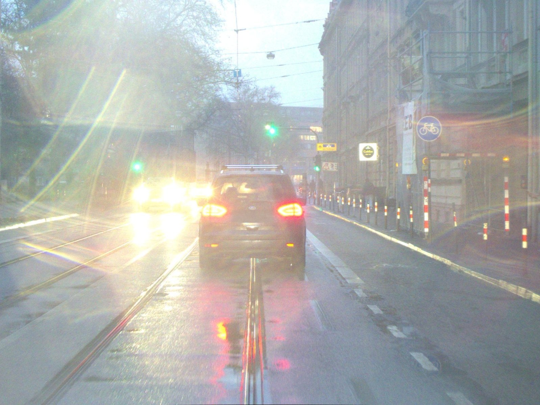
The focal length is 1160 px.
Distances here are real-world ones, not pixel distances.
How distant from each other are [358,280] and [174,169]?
3474mm

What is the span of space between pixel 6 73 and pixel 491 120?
35701 mm

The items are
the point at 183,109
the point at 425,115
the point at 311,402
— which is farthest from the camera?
the point at 183,109

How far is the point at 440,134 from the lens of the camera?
2742 centimetres

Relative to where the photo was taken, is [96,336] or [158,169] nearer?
[96,336]

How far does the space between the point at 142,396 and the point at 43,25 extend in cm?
5095

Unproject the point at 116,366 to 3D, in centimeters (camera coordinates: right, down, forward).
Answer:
(-128, 135, 961)

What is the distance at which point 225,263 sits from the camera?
1887 cm

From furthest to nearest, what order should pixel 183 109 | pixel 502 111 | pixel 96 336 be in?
pixel 183 109, pixel 502 111, pixel 96 336

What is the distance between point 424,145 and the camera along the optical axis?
27.4 metres

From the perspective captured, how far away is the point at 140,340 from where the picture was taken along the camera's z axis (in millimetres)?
11130

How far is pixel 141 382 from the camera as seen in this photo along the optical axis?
8896 millimetres

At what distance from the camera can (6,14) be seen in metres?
61.7

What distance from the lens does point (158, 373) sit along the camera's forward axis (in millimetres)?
9236

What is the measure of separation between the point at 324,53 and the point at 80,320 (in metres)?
66.6

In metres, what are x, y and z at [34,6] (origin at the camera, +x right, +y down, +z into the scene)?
(-11.61, -9.59, 56.99)

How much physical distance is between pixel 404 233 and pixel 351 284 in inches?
370

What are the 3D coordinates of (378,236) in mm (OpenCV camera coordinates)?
(2601, 795, 27629)

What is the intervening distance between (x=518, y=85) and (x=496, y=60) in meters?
3.46

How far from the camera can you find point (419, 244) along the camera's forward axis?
2759 cm

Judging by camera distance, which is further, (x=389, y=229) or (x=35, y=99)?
(x=35, y=99)

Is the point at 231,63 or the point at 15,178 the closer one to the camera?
the point at 231,63

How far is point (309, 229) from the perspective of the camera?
1888 cm
